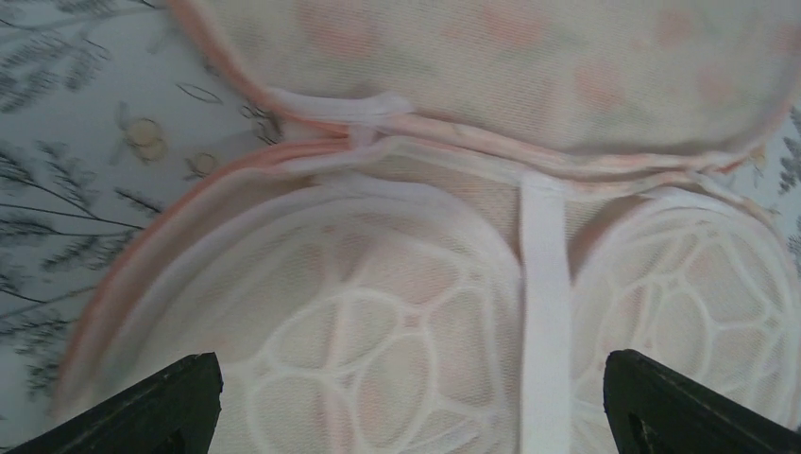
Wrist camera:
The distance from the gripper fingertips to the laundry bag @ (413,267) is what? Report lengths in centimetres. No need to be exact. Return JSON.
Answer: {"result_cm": 7}
